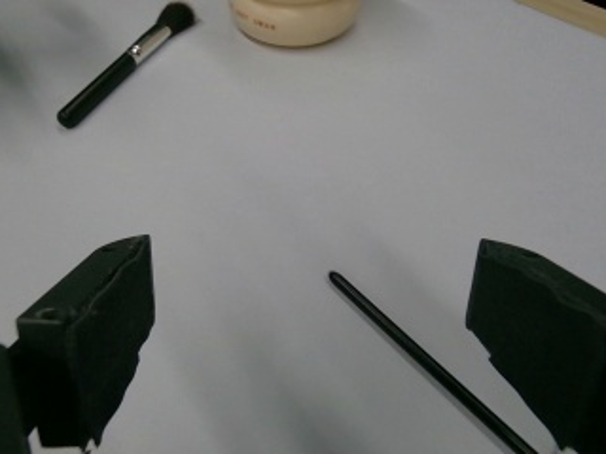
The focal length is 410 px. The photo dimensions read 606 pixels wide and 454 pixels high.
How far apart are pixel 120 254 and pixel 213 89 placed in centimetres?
22.5

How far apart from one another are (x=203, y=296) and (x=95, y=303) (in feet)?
0.420

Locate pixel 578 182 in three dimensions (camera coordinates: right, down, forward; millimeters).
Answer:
(154, -25, 243)

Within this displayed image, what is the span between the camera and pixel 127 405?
0.538ft

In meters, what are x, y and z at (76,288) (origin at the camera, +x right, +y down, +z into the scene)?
(-0.040, 0.011, 0.070)

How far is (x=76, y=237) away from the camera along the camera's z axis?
209 millimetres

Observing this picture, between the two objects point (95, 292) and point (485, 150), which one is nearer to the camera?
point (95, 292)

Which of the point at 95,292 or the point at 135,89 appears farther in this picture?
the point at 135,89

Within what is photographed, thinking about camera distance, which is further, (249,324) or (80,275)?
(249,324)

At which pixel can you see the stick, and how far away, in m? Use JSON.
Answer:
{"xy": [419, 360], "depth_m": 0.180}

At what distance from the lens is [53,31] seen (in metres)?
0.321

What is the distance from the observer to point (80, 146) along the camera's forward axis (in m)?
0.247

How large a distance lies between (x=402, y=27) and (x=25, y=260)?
1.025 feet

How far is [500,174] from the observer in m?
0.244

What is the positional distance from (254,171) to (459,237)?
117 mm

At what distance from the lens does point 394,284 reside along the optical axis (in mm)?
201

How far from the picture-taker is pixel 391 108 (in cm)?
27.5

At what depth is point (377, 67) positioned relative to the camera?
0.989 feet
